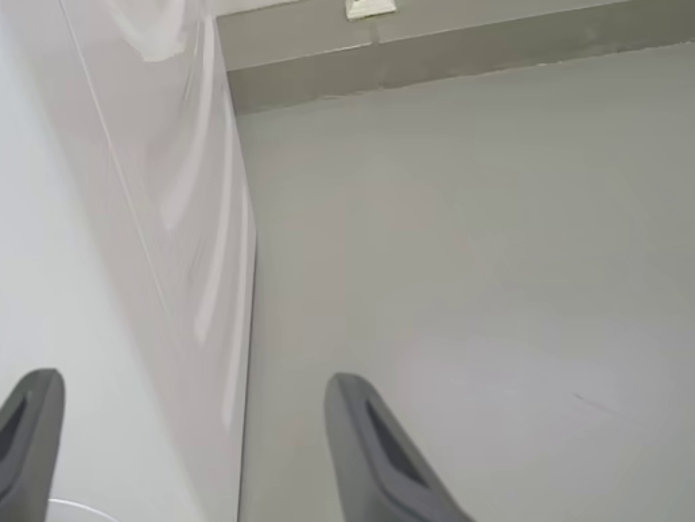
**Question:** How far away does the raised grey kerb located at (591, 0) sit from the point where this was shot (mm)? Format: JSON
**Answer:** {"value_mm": 1004}

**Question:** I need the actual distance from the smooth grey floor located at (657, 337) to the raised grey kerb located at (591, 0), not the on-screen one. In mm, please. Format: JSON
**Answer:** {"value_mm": 568}

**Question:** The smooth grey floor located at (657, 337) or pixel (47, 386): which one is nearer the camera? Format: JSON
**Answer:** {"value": "pixel (47, 386)"}

